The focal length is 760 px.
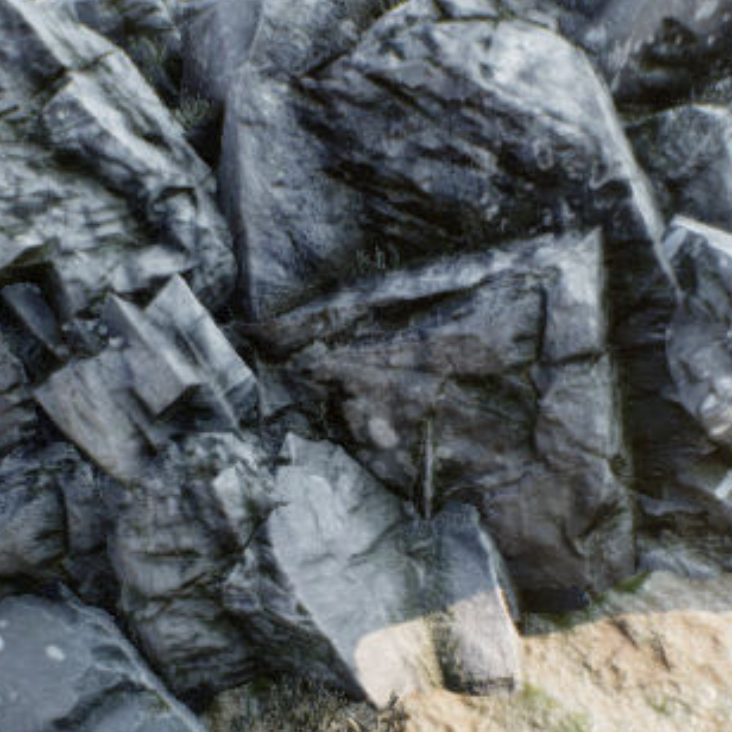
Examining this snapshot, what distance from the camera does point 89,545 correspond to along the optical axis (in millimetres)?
8597

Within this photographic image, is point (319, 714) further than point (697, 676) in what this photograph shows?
No

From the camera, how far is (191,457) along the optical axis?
27.6 ft

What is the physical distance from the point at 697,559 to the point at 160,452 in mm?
7609

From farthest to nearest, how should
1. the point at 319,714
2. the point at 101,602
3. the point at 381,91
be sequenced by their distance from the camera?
the point at 381,91, the point at 101,602, the point at 319,714

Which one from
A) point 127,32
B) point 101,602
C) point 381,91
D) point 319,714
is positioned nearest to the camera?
point 319,714

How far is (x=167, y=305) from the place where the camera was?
8.58m

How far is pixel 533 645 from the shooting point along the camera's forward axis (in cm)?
930

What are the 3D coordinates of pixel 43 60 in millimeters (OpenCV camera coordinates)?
(-3510, -3229, 8875)

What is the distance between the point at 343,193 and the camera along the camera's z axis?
989 cm

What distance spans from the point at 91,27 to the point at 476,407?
680 cm

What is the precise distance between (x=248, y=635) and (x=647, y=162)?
8145 millimetres

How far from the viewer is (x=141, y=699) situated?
26.4 feet

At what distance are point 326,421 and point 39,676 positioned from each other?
4479mm

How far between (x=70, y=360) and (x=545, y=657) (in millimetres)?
6607

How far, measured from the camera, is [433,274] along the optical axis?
942 centimetres

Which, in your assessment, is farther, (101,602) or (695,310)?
(695,310)

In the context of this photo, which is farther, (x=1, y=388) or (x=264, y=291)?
(x=264, y=291)

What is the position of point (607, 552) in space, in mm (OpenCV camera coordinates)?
(3230, 2544, 9925)

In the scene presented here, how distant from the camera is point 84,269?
8126 mm

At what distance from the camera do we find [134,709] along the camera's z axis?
8021 mm

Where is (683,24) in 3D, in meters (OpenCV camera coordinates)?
(4.26, -4.46, 11.03)

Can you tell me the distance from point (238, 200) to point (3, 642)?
5.85 meters
